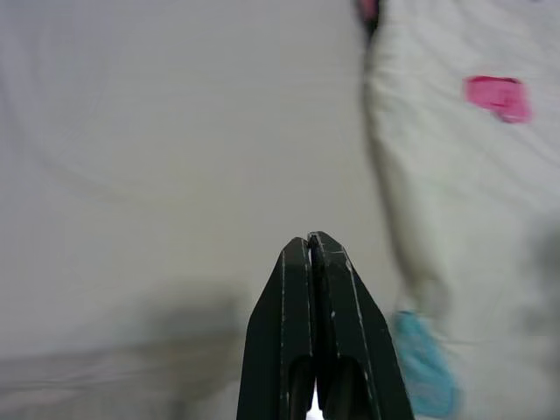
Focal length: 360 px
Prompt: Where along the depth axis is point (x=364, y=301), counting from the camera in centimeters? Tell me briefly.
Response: From the viewpoint of this photo, point (x=364, y=301) is 8 cm away.

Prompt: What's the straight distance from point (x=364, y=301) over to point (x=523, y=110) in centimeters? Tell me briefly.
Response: Measured point to point, point (x=364, y=301) and point (x=523, y=110) are 42 cm apart.

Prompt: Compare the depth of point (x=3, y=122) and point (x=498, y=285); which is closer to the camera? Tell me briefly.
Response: Of point (x=498, y=285) and point (x=3, y=122), the one nearer the lens is point (x=498, y=285).

